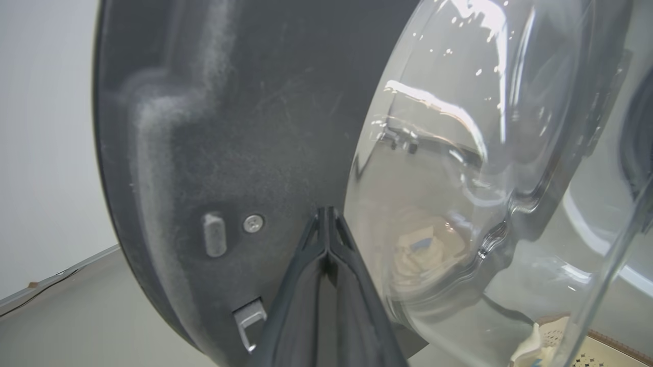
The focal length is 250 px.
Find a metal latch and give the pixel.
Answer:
(250, 319)

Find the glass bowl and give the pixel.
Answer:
(459, 178)

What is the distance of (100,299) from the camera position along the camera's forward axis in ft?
1.518
